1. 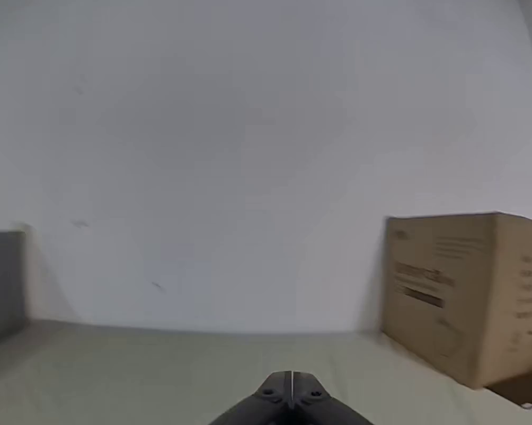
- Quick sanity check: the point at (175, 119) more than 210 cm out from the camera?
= No.
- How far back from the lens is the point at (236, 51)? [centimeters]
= 118.3
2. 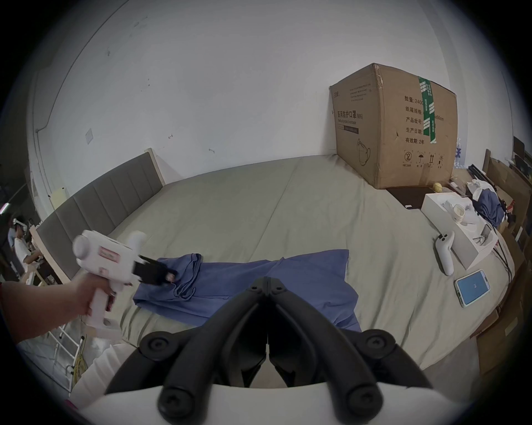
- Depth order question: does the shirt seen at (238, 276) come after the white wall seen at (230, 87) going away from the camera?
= No.
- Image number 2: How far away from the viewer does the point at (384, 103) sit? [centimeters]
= 35.5
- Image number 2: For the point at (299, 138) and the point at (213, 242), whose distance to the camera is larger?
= point at (299, 138)
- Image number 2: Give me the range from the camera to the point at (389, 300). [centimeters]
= 20.6
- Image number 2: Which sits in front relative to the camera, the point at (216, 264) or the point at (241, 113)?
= point at (216, 264)
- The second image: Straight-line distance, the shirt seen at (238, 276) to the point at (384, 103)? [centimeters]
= 69.9
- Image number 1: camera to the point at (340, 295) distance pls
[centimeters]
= 118.6
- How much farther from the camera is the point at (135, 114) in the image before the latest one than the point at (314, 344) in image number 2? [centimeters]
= 106.7
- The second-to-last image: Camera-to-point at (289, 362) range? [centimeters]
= 84.1
